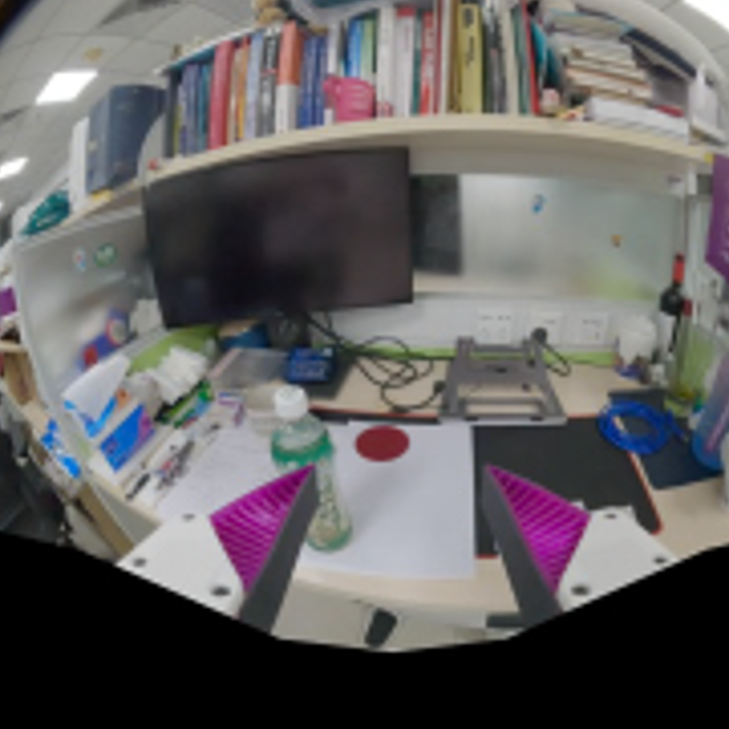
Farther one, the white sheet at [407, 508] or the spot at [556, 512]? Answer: the white sheet at [407, 508]
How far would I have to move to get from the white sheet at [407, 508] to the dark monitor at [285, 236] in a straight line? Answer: 52.3 cm
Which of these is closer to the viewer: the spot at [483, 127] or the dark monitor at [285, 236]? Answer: the spot at [483, 127]
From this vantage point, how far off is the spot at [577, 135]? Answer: 34.2 cm
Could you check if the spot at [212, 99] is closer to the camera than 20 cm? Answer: no
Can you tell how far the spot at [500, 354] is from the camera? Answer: 70.4 cm
